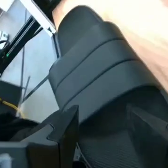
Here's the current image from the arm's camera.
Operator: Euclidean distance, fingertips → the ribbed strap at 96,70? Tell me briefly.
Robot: Right now, the ribbed strap at 96,70 is 4.1 cm from the gripper tips.
